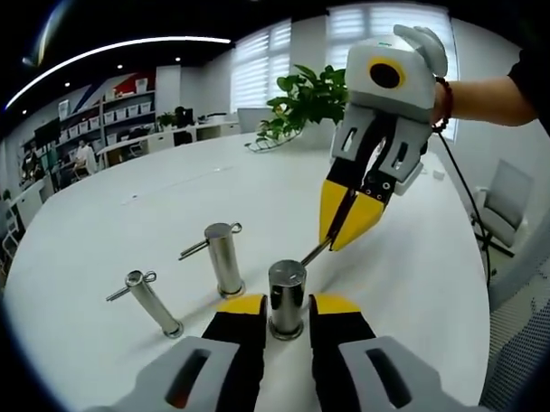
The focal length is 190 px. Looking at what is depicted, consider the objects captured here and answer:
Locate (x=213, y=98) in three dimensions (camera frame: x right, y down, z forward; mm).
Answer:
(-1783, -3068, 4620)

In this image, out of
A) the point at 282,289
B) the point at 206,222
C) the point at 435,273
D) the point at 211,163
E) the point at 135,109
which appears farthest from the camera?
the point at 135,109

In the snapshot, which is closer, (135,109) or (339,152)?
(339,152)

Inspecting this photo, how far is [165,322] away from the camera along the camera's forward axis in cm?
10.0

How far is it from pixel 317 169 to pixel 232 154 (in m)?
0.304

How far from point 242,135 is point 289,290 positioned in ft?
3.723

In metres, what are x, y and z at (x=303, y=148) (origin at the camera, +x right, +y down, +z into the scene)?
(0.111, -0.226, 0.725)

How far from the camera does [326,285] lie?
0.160m

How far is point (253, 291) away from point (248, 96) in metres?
4.356

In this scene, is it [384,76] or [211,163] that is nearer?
[384,76]

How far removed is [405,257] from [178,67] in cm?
633.5

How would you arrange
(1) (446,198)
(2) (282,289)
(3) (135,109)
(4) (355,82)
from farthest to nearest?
(3) (135,109) → (1) (446,198) → (4) (355,82) → (2) (282,289)

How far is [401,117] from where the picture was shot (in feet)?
0.404

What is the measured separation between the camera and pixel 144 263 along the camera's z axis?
0.570 feet

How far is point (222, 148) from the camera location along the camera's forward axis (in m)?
0.741

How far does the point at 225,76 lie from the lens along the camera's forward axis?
4034 millimetres

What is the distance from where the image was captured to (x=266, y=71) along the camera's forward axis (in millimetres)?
3123

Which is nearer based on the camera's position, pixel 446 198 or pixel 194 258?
pixel 194 258

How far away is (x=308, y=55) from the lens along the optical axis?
2299 millimetres

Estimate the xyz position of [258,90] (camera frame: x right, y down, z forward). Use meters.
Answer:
(-0.368, -2.388, 3.446)

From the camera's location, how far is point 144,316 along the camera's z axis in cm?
11.6

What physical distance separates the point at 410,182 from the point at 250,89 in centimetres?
434.5

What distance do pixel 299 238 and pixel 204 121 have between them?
407.8 cm
